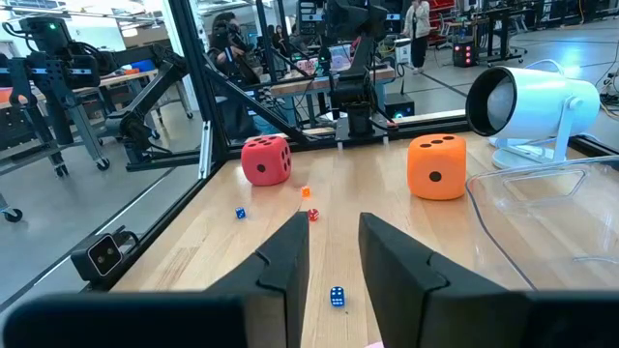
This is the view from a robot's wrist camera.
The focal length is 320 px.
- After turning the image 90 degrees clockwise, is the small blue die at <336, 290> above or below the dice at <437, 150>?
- Above
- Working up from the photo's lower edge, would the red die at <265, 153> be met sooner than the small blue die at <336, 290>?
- No
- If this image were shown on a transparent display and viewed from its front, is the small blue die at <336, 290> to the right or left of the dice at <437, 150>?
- Left
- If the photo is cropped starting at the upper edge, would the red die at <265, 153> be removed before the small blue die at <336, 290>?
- Yes
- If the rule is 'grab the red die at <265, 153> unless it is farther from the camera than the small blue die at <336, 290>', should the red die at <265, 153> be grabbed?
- No
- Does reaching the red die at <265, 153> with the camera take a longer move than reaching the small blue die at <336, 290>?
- Yes
